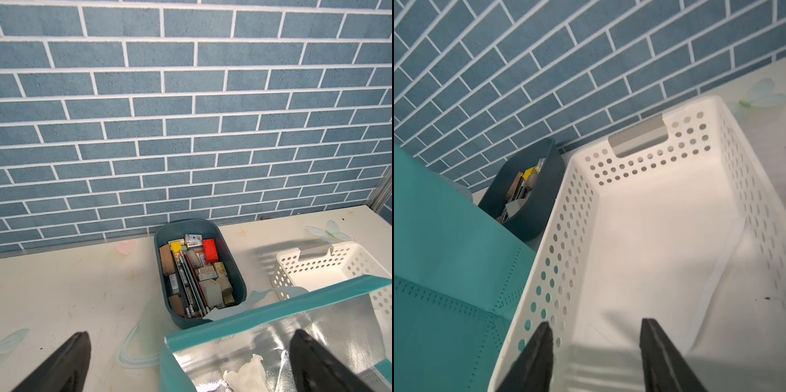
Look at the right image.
> Can you confirm the jaws are lined up with the basket @ column 556, row 271 to within 4.6 centimetres? True or false?
false
> how far is the basket @ column 556, row 271 in front of gripper along the direction its pointing
13.4 centimetres
